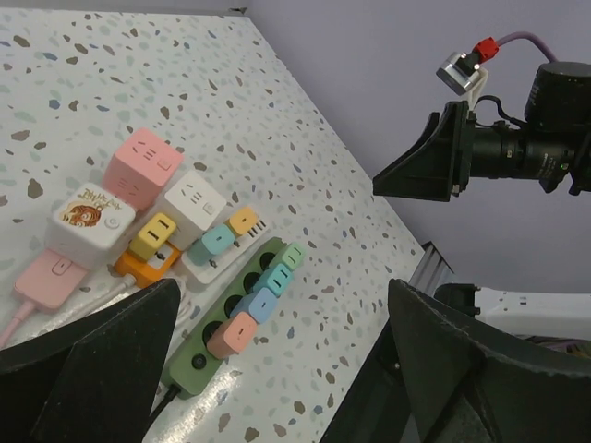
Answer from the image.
Query: If this photo were printed and then turned round through a full circle, which side would the small pink rounded plastic block at (140, 168) be on, right or left?
Result: left
Query: For someone behind the camera facing the same way, is the green power strip on their right-hand side?
Result: no
Query: Which half, top or bottom, does the green power strip occupy after the frame is given a three-quarter turn anticlockwise?
Result: top
Query: Sorting the green power strip and the small pink rounded plastic block at (140, 168) by pixel row counted from the top, largest first, which ends up first in the list: the green power strip or the small pink rounded plastic block at (140, 168)?
Result: the green power strip
Query: When packing items in order from the camera's right side to its left side, would the gripper be packed after the small pink rounded plastic block at (140, 168)?
Result: no
